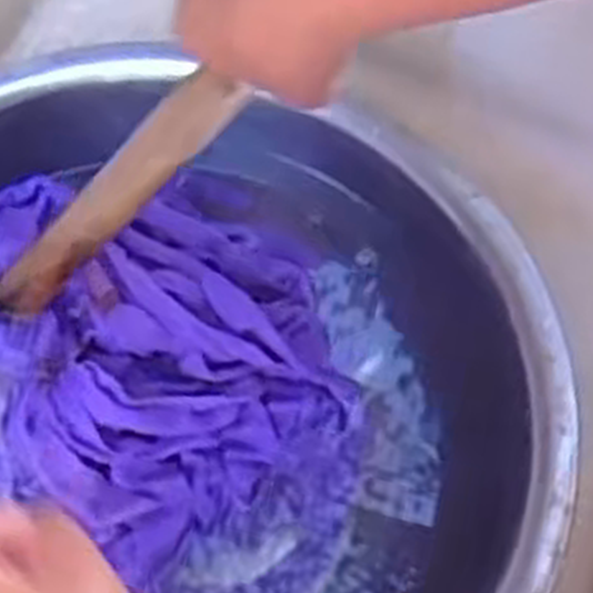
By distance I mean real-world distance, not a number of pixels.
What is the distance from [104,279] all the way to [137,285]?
18 millimetres

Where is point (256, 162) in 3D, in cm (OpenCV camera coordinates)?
(-2.5, -8.1, 73.8)

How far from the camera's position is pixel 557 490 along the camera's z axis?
609 mm

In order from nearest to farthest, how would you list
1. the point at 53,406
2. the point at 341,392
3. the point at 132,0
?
1. the point at 53,406
2. the point at 341,392
3. the point at 132,0

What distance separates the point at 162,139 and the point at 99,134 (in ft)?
0.599

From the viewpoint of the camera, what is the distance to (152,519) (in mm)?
645

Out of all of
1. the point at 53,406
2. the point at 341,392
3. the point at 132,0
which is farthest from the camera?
the point at 132,0

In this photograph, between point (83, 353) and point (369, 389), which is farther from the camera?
point (369, 389)

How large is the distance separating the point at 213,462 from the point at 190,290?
94mm

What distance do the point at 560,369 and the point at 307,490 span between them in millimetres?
154

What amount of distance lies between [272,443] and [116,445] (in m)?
0.092

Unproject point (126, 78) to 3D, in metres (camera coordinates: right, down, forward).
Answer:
(-0.098, -0.125, 0.691)

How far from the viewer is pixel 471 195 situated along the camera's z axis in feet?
2.224

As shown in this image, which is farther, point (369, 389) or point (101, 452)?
point (369, 389)

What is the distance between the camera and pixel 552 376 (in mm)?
633

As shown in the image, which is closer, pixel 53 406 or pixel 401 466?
pixel 53 406

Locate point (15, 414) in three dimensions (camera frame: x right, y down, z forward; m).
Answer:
(-0.142, 0.060, 0.616)

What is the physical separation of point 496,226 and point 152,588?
265 millimetres

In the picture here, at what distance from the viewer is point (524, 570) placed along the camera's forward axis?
1.943 ft

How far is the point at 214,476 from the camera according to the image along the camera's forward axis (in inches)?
26.01

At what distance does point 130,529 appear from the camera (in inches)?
25.36

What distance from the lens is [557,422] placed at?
0.625 metres

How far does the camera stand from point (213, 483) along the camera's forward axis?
660mm
